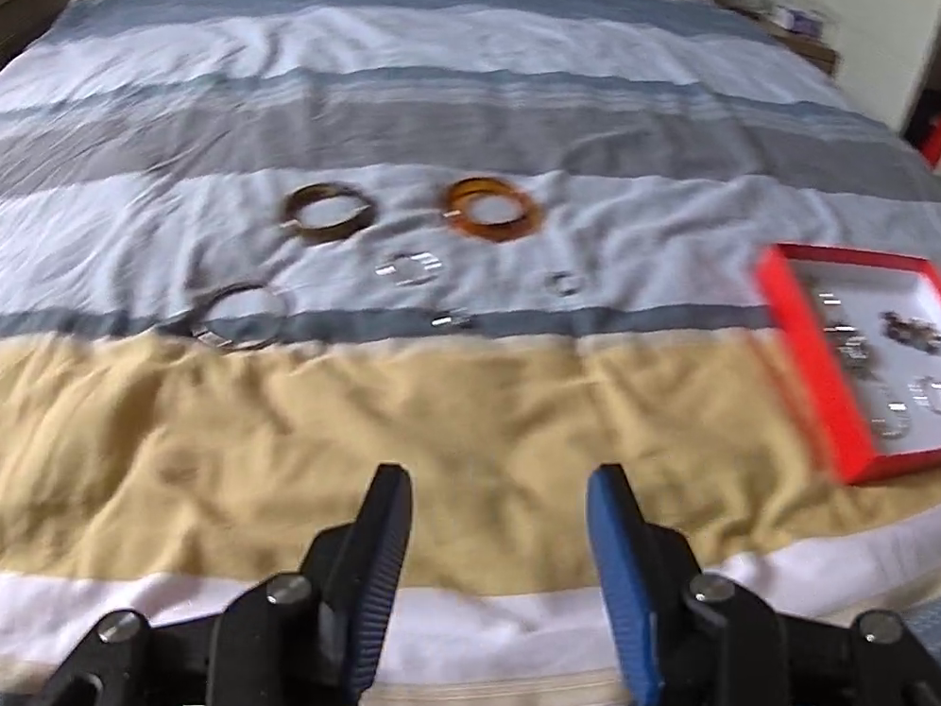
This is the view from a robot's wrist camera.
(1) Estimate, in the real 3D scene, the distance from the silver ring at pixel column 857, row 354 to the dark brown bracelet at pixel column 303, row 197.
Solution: roughly 48.0 centimetres
